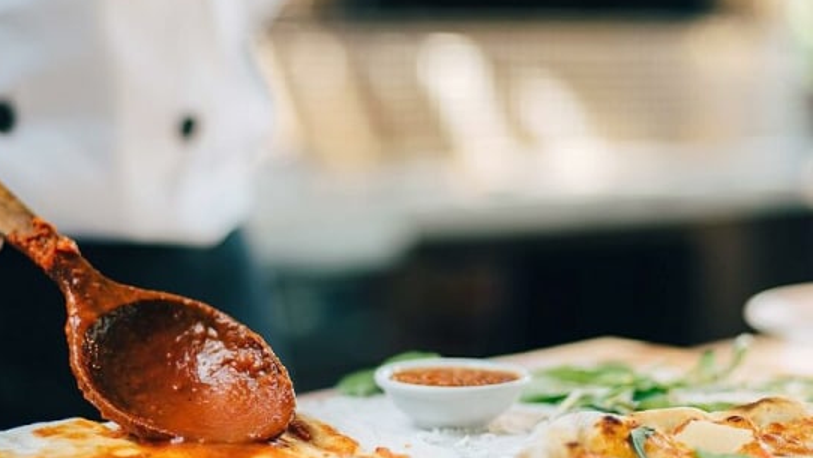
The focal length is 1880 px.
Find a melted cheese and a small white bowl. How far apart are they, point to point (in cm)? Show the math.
Melted cheese: pixel (714, 436), depth ~ 96.5 cm
Small white bowl: pixel (452, 397), depth ~ 105.6 cm
Gap in the image plane ~ 13.1 cm
Depth gap = 105.6 - 96.5 = 9.1 cm
Total distance = sqrt(gap in the image plane**2 + depth gap**2) = sqrt(13.1**2 + 9.1**2) = 16.0 cm
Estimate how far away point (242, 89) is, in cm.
138.0
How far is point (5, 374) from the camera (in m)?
1.28
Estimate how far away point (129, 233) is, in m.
1.30
